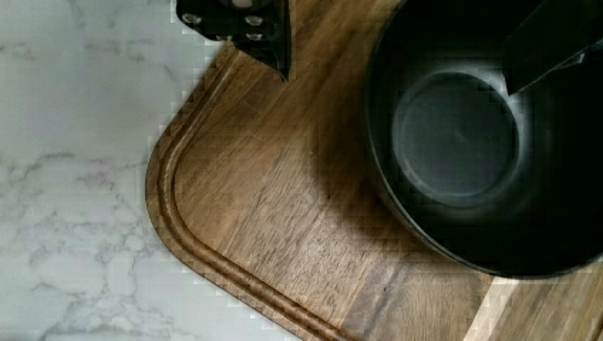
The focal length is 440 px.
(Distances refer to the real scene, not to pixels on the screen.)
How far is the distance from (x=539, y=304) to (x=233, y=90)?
24.3 centimetres

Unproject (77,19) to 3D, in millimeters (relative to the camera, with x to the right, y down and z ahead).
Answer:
(-145, -92, 277)

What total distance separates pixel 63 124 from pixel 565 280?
1.110ft

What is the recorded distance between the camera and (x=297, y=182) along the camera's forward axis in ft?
0.894

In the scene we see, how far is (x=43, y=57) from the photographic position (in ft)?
0.885

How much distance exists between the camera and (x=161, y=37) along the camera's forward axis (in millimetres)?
284

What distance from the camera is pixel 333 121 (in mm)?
282

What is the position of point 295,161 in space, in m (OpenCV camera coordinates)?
(-0.008, -0.003, 0.274)

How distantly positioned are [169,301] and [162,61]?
0.492 ft

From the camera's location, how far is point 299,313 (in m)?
0.262

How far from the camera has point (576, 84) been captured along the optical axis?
10.84 inches

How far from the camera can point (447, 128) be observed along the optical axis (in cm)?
29.1

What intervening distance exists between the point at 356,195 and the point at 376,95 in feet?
0.212

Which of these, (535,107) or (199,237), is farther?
(535,107)

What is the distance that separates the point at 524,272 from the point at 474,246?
35 millimetres

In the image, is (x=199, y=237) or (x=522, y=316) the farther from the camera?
(x=522, y=316)

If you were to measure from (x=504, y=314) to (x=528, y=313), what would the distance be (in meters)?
0.018

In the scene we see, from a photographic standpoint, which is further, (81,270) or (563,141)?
(563,141)

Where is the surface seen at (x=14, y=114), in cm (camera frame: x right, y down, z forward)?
(-17.5, -3.1, 26.3)

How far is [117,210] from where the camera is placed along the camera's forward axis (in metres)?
0.265

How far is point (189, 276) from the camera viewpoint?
26.8 cm
